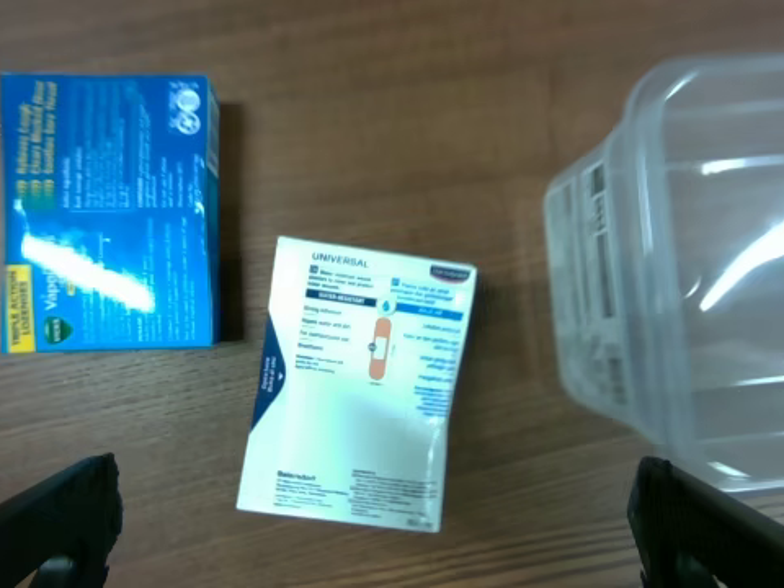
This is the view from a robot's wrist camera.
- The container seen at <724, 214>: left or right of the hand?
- right
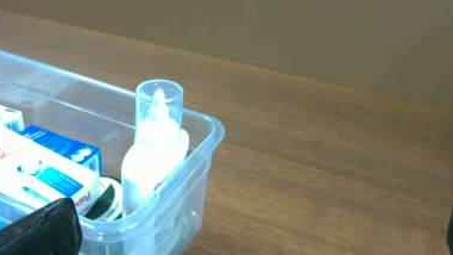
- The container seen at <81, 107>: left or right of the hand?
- left
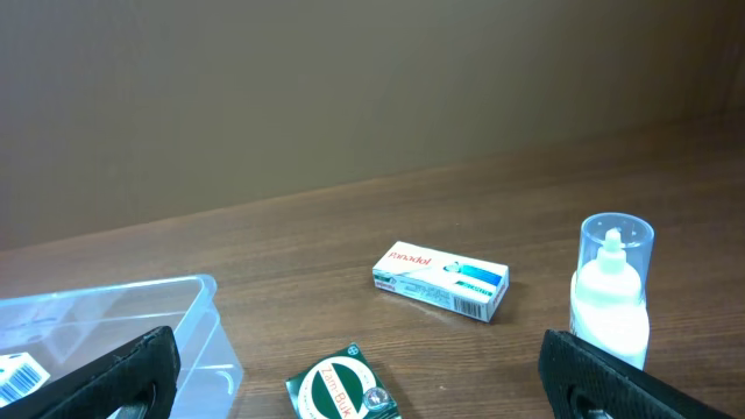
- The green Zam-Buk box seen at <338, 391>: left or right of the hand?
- left
